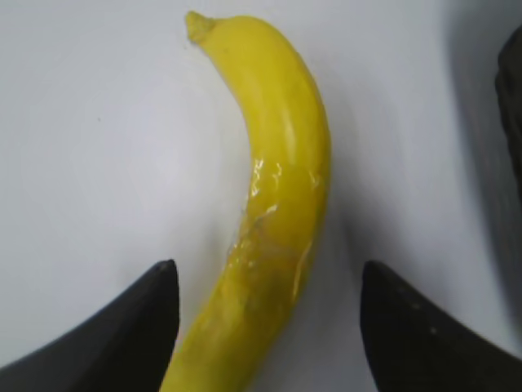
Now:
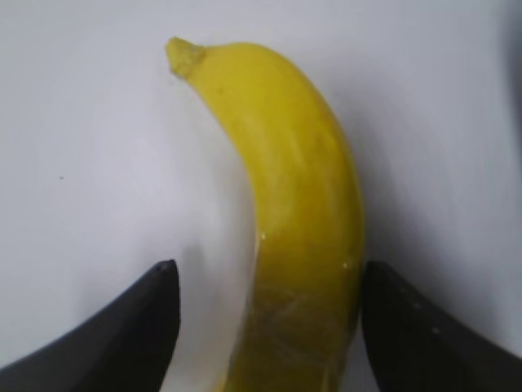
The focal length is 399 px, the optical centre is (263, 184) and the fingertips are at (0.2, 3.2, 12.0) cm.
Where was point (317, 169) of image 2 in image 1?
[296, 111]
